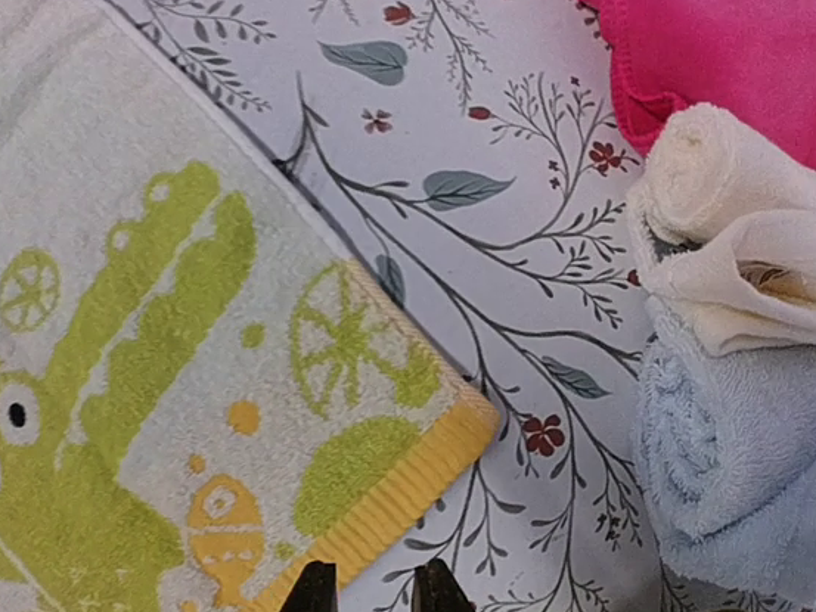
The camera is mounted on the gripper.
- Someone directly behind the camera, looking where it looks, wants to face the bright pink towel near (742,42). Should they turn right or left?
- right
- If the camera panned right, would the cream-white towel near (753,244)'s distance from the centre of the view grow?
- no
